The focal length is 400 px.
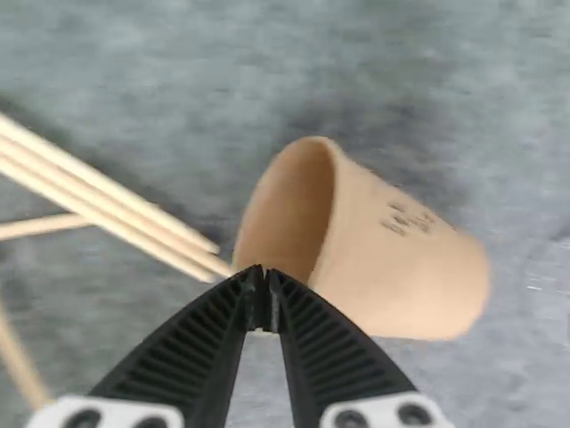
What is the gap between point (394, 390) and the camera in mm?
84

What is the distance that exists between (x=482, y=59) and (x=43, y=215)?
209 mm

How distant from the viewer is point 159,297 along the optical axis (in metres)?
0.180

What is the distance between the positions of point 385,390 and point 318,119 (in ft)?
0.413

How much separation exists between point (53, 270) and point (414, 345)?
0.181m

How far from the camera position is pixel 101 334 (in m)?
0.176

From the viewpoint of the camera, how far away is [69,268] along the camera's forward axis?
0.549ft

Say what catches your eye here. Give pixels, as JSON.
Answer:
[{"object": "toppled paper cup", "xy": [374, 259]}]

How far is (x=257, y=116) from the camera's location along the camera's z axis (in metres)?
0.174

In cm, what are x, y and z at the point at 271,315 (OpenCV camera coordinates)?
(-0.7, 3.0, 12.1)

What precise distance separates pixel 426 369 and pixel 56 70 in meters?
0.229

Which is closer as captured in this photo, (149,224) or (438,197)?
(149,224)

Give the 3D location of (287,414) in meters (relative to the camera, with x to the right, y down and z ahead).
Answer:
(-0.003, 0.103, 0.209)

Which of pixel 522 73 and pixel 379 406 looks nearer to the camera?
pixel 379 406

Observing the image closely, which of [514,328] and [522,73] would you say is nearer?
[522,73]

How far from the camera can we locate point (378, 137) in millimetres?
190

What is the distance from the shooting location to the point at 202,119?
169mm

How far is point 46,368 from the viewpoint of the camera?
0.172 meters
